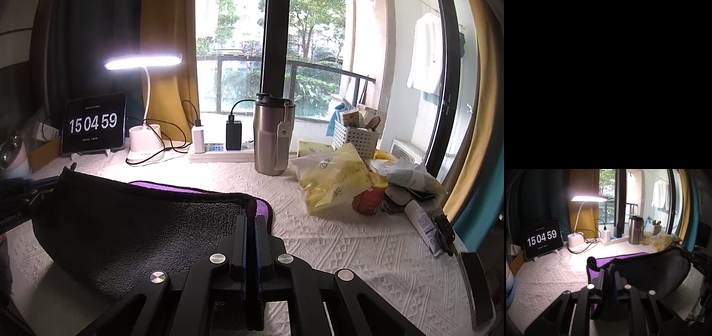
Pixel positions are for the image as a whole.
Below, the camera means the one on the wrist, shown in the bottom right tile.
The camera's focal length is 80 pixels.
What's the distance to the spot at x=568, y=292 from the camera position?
Somewhere near 0.067 metres.
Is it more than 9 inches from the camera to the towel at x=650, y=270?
Nope.
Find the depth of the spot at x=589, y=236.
0.467 metres, roughly.
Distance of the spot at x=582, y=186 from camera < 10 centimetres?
Nope.
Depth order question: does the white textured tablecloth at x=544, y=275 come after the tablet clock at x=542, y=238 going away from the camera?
Nope.
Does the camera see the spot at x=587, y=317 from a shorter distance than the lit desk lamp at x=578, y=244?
Yep.
